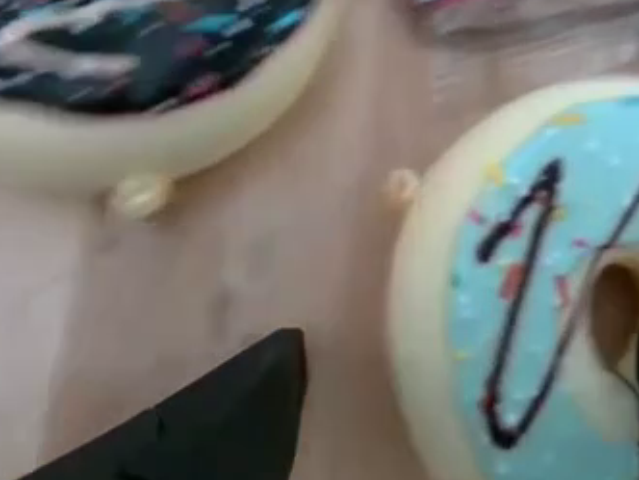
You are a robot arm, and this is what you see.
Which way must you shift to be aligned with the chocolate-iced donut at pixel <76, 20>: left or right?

left

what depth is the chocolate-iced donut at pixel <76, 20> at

8.3 cm

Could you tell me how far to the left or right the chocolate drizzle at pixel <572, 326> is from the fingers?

1.4 cm right

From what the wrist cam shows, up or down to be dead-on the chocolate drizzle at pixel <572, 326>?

up

